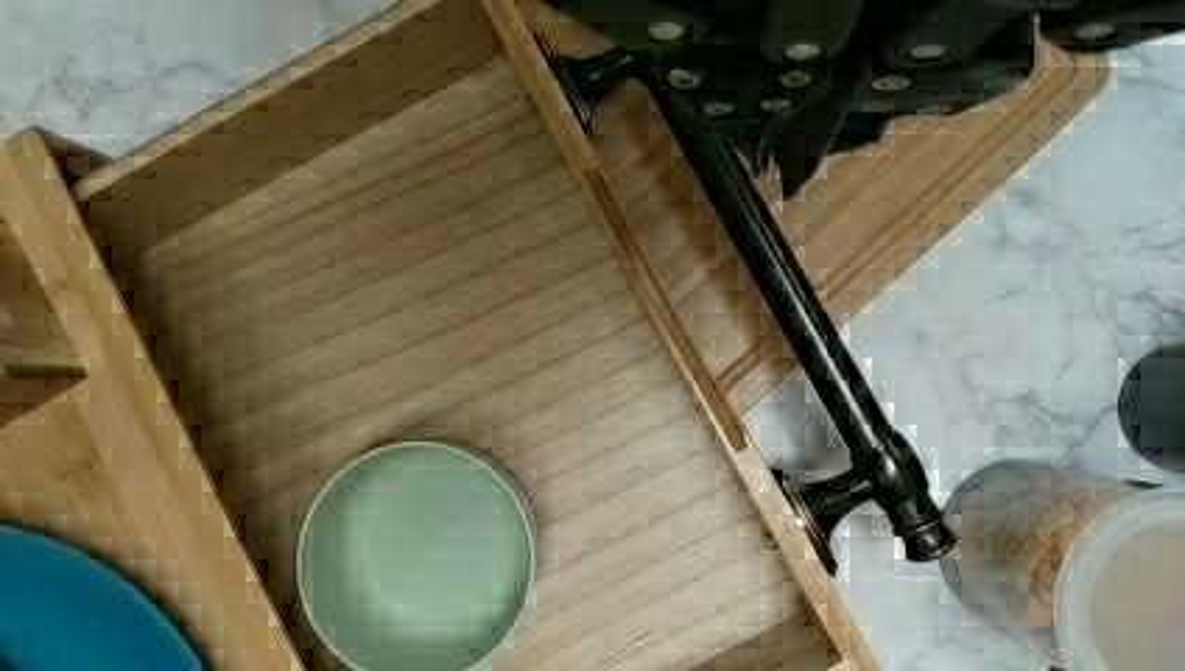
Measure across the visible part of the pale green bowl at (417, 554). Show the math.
Physical size ≈ 11.6 cm
Opposite edges: (297, 556), (535, 556)
Apparent size = 535 - 297 = 238 px
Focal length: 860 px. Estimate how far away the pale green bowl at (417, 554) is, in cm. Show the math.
Depth = focal length × physical size / apparent size = 860 × 11.6 / 238 = 41.9 cm
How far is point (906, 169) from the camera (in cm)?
47.3
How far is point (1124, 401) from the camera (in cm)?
47.6
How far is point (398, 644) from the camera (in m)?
0.441
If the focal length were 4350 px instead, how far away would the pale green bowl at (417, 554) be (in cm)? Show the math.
Depth = focal length × physical size / apparent size = 4350 × 11.6 / 238 = 212.0 cm
